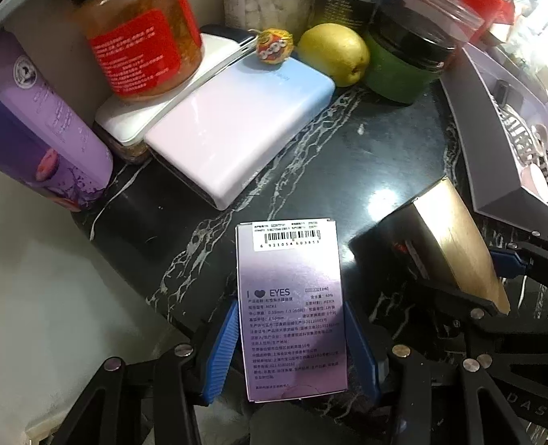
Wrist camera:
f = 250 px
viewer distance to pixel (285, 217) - 0.159 m
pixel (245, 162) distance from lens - 0.138 m
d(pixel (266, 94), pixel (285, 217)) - 0.084 m
